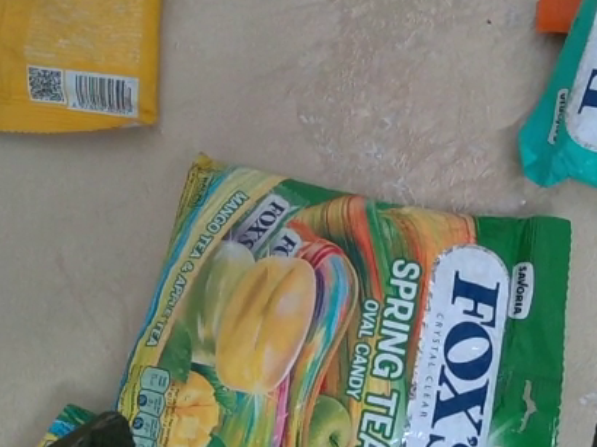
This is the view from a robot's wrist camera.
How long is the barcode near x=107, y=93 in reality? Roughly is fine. 3 centimetres
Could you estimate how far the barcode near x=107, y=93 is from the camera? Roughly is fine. 25 centimetres
